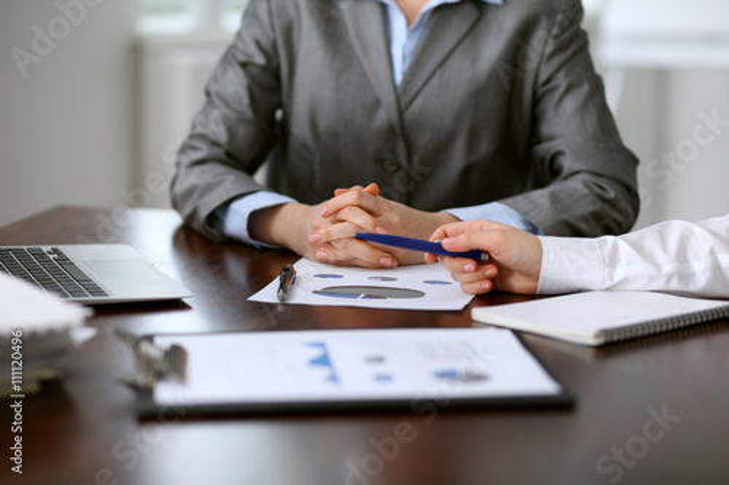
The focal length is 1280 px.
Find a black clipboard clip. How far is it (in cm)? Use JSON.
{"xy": [152, 361], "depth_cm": 91.3}
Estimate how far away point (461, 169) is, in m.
1.683
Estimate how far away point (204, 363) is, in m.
0.934
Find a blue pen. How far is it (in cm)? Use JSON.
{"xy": [420, 245], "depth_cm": 121.2}
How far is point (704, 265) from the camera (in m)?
1.203
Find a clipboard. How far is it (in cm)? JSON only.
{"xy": [341, 372], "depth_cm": 92.5}
